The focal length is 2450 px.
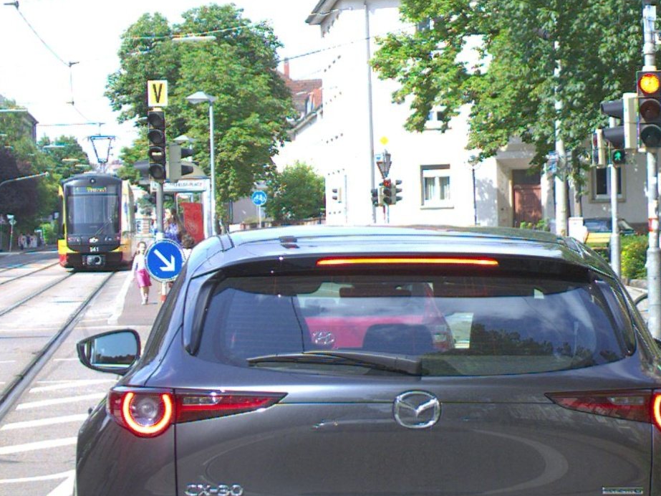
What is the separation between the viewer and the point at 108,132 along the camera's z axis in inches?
1524

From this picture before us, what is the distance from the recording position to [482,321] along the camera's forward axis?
8.23 metres

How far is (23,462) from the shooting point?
15.9m

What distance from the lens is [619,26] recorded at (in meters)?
45.1

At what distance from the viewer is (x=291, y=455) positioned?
6.04 metres

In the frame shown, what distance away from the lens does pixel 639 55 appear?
44.7 meters

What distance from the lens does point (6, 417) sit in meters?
19.7

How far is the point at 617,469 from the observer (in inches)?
239

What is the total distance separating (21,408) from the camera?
2049 cm
